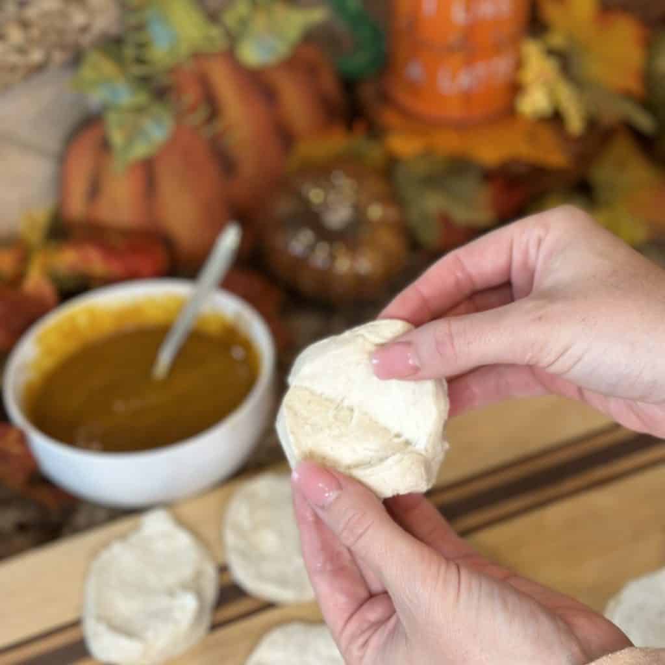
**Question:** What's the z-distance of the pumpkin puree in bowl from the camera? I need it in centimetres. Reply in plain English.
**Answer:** The distance from the camera to the pumpkin puree in bowl comes out to 62.3 cm.

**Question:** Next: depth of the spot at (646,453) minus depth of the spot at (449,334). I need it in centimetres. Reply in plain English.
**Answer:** Along the viewing axis, the spot at (646,453) lies beyond the spot at (449,334) by 13.5 cm.

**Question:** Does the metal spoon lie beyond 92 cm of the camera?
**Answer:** no

